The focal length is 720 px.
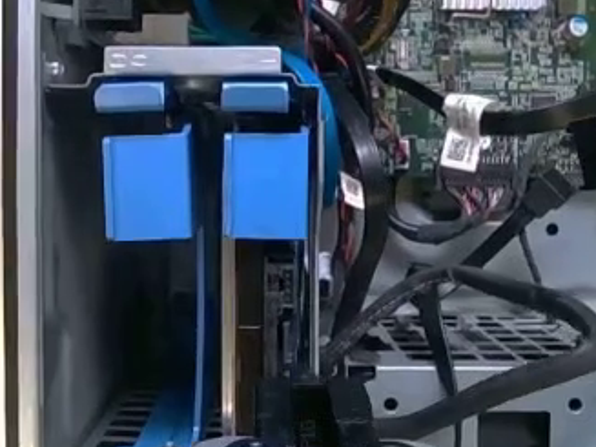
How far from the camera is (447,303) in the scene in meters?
0.33

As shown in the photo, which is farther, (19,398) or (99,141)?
(99,141)

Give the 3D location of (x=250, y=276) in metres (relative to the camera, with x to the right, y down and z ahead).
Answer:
(-0.012, 0.013, 0.185)

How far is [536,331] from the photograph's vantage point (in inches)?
11.73

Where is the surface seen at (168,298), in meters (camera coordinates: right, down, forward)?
(-0.058, 0.033, 0.320)

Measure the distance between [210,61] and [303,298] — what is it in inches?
2.53

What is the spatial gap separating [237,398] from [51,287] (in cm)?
5.7

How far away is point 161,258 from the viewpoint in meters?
0.32

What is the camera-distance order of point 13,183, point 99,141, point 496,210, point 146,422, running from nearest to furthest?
1. point 13,183
2. point 99,141
3. point 146,422
4. point 496,210

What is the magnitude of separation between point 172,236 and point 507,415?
5.32 inches

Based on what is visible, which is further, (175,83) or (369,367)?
(369,367)

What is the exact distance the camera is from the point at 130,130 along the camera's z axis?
0.590 feet

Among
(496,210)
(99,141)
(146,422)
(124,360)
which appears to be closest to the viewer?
(99,141)

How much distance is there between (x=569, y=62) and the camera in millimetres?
315

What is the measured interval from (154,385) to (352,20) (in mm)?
157

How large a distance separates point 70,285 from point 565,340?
7.25 inches

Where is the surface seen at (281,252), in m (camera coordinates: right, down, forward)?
(-0.004, 0.007, 0.185)

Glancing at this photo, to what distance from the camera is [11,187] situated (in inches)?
6.46

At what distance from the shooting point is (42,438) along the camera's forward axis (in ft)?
0.57

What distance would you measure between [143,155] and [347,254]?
8.4 centimetres

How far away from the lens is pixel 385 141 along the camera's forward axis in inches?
12.39

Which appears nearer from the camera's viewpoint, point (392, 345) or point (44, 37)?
point (44, 37)

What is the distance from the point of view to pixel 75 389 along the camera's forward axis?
216 millimetres
